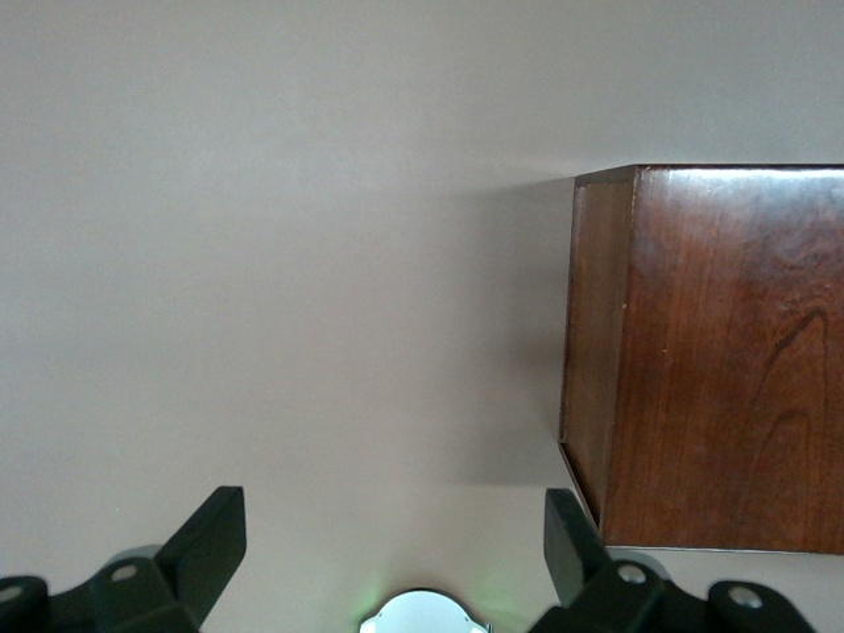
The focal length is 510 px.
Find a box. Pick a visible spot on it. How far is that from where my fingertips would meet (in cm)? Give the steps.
Where the fingertips would meet: at (394, 515), depth ≈ 16.4 cm
Box: at (725, 358), depth ≈ 42.7 cm
Forward = object depth - fingertip depth = 42.7 - 16.4 = 26.3 cm
Right of the fingertips ≈ 26.3 cm
Down from the fingertips ≈ -3.2 cm
Distance = sqrt(forward^2 + right^2 + down^2) = sqrt(26.3^2 + 26.3^2 + (-3.2)^2) = 37.3 cm
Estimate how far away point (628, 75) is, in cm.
57.6
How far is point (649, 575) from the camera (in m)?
0.102
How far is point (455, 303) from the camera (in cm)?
64.6
